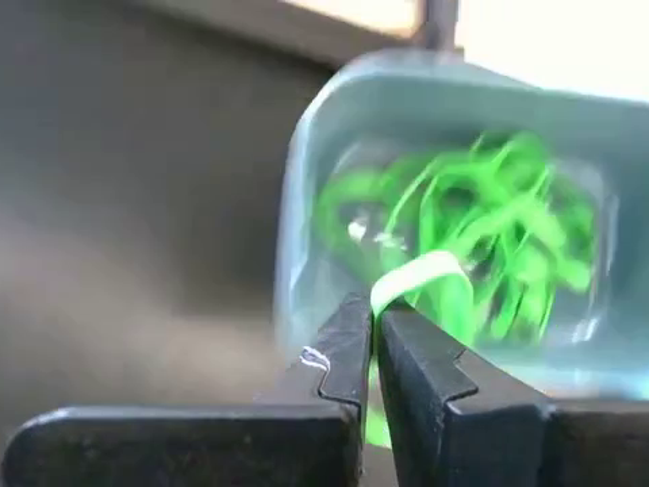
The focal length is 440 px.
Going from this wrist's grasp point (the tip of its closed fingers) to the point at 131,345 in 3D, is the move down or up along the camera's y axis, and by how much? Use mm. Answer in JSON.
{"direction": "down", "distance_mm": 26}

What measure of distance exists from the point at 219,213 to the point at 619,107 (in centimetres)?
15.9

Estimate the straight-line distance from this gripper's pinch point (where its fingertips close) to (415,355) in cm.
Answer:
3.6

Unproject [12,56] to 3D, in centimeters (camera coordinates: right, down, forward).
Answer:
(-13.2, -7.9, 18.9)

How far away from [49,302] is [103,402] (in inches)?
1.94

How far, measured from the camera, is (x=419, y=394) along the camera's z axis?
0.07 m

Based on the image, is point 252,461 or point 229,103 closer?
point 252,461

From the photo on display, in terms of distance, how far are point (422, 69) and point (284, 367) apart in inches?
5.32

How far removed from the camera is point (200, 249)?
7.69 inches

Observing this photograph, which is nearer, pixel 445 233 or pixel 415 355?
pixel 415 355

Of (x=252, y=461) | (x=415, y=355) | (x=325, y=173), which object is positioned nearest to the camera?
(x=252, y=461)

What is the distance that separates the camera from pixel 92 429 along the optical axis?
3.4 cm

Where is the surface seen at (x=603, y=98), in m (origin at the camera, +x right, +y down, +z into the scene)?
(0.094, -0.049, 0.144)

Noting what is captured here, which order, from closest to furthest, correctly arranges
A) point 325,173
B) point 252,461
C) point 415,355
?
point 252,461 < point 415,355 < point 325,173

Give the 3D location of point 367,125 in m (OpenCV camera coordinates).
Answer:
(0.017, -0.046, 0.170)

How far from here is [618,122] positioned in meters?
0.15

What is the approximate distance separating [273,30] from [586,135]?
0.436 feet

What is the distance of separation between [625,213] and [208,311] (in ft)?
0.61

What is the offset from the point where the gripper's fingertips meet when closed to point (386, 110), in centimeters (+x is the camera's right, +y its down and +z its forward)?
(0.9, -6.8, 5.3)

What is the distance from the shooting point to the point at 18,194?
0.19 metres

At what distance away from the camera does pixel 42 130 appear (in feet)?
0.62

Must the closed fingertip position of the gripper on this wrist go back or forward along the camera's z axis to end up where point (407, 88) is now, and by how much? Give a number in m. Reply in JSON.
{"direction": "forward", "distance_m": 0.038}

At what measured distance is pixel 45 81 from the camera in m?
0.19

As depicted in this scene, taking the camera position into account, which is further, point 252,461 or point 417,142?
point 417,142

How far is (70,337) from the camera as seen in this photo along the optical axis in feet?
0.63

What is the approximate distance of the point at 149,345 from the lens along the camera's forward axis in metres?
0.20

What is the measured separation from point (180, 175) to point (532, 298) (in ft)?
0.53
